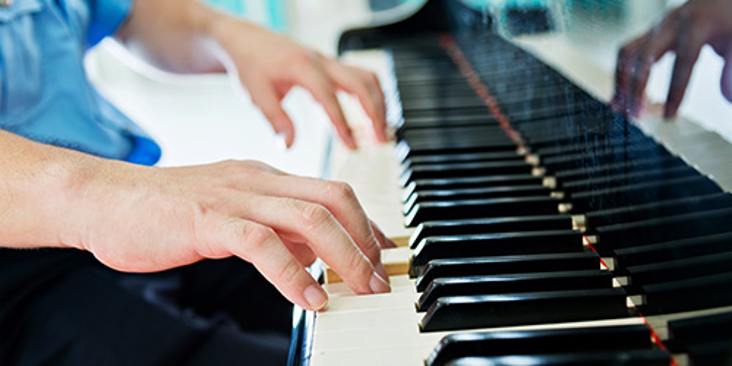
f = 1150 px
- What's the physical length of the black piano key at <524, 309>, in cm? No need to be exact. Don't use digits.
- Nine centimetres.
